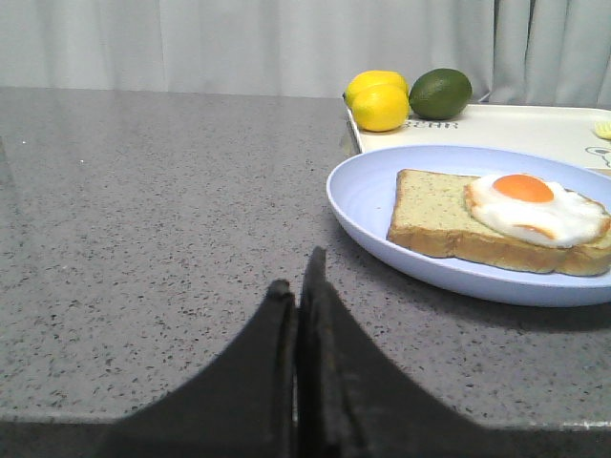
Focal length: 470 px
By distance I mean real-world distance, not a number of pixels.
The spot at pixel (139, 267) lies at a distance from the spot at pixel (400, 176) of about 21 centimeters.
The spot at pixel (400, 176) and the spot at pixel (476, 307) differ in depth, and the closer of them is the spot at pixel (476, 307).
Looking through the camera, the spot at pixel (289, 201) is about 38 centimeters away.
